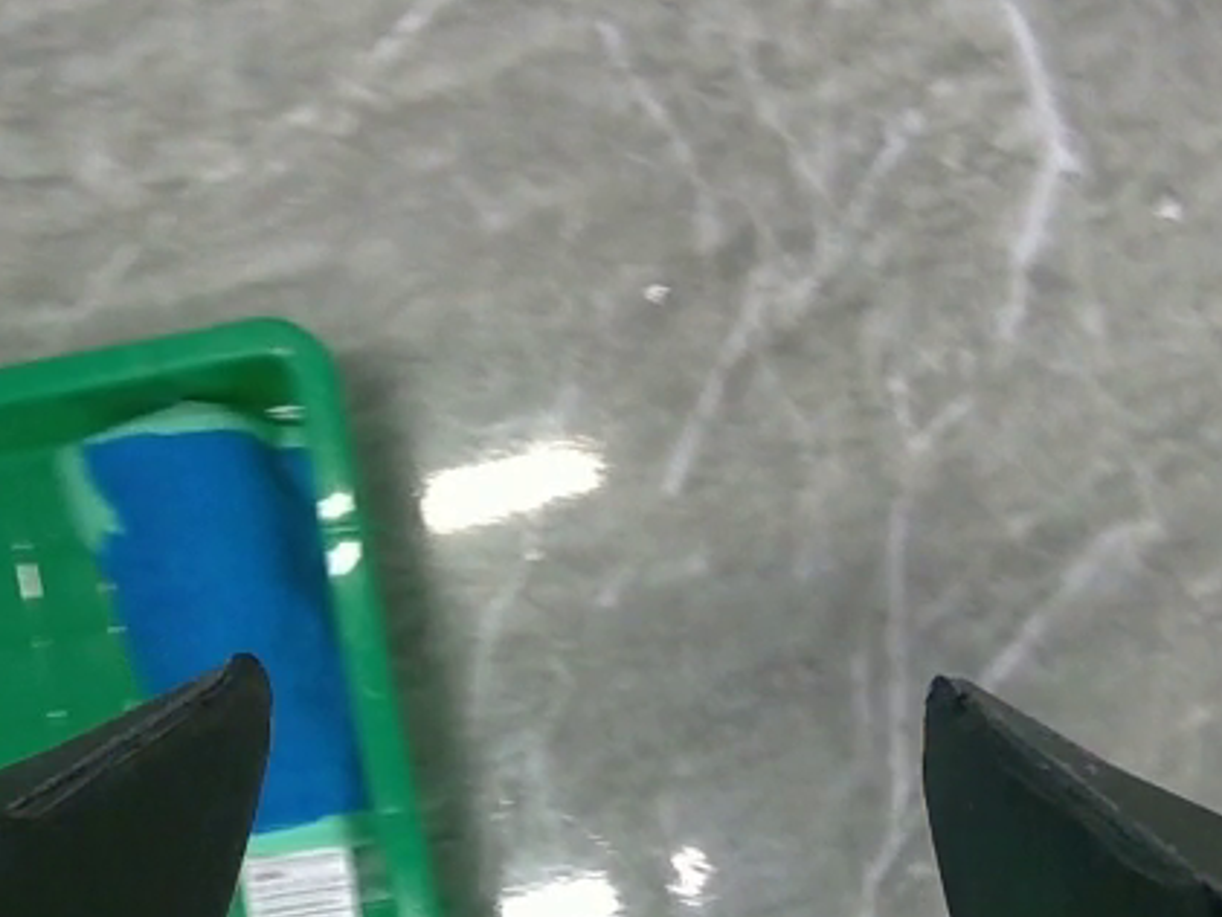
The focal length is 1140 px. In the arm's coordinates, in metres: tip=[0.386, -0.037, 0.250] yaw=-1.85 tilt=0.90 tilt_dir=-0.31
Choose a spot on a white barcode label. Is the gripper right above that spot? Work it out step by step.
White barcode label: pixel (303, 895)
Spot straight below the gripper: (597, 629)
Offset right in the picture ≈ -0.084 m
Offset up in the picture ≈ -0.076 m
Picture right, in the arm's axes = (cos(yaw), sin(yaw)) = (cos(-1.85), sin(-1.85)) = (-0.276, -0.961)
Picture up, in the arm's axes = (-sin(yaw), cos(yaw)) = (0.961, -0.276)
Move = offset right × picture right + offset up × picture up = -0.084 × (-0.276, -0.961) + (-0.076) × (0.961, -0.276) = (-0.050, 0.102) m
Target = tip + move = (0.386, -0.037) + (-0.050, 0.102) = (0.336, 0.065) m
Distance to move = √((-0.050)² + 0.102²) = 0.114 m
Lined up (within 0.02 m)? 0.114 ≥ 0.02, so no
